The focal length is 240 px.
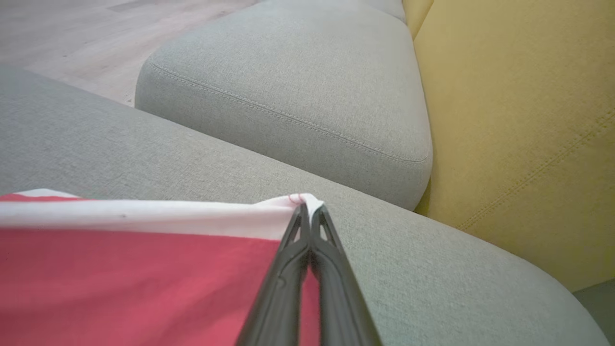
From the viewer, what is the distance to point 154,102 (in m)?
0.40

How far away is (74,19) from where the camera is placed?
1079 mm

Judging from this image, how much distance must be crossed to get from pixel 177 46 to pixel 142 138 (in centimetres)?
28.2

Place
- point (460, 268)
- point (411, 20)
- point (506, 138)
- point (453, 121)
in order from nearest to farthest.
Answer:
point (460, 268) < point (506, 138) < point (453, 121) < point (411, 20)

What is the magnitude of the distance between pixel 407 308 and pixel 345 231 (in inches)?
2.91

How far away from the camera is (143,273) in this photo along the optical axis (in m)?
0.14

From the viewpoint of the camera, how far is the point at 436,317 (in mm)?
174

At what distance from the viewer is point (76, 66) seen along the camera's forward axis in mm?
869

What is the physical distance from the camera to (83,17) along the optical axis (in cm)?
111.5

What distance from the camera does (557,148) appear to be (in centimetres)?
26.9

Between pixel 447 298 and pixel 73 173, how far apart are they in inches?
11.98

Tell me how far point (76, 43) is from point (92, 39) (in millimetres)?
72

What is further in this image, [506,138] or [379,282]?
[506,138]

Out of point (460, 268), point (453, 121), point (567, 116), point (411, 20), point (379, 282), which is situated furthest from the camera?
point (411, 20)

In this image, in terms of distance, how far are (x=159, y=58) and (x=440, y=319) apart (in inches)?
20.31

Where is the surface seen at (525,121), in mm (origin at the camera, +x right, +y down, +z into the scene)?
(294, -96, 308)

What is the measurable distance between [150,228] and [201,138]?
0.428ft

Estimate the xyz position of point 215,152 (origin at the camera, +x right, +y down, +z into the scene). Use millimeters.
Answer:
(-94, -41, 240)

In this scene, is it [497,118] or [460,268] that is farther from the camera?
[497,118]

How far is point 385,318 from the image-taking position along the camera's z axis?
162 millimetres

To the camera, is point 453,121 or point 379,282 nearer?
point 379,282

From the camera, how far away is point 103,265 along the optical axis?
0.14 meters

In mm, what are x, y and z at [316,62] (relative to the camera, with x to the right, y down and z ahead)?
(17, -252, 457)
